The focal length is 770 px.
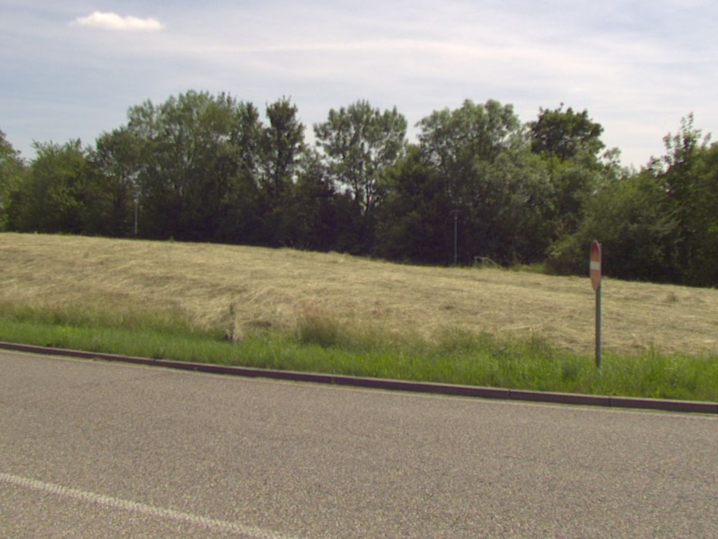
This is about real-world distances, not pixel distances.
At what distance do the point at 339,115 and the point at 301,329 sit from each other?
40.2 meters

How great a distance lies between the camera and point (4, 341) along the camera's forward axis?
12263mm

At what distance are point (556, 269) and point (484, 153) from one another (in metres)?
13.8

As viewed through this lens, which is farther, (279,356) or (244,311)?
(244,311)

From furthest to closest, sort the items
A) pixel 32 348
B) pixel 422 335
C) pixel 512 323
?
pixel 512 323
pixel 422 335
pixel 32 348

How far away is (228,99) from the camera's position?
58631 mm

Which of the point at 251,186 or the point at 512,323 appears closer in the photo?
the point at 512,323

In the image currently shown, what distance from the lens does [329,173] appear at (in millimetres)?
50075

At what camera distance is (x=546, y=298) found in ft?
65.3

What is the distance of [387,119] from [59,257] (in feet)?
98.4

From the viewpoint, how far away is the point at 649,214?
125 ft

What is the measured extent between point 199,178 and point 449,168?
20.6 m

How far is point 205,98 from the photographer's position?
200 ft

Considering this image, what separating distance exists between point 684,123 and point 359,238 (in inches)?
793

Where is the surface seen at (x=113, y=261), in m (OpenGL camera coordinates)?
(-8.13, 0.26, -25.17)

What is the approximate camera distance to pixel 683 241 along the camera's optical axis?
1507 inches

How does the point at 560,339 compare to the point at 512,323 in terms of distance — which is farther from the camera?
the point at 512,323

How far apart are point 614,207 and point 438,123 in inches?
522

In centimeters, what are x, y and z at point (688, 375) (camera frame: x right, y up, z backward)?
(352, -110, -860)

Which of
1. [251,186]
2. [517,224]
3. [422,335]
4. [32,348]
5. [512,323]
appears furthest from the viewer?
[251,186]

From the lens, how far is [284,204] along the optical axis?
53186mm

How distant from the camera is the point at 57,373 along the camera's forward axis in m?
10.0

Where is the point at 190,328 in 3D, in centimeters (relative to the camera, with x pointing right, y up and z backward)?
(-298, -100, -1353)
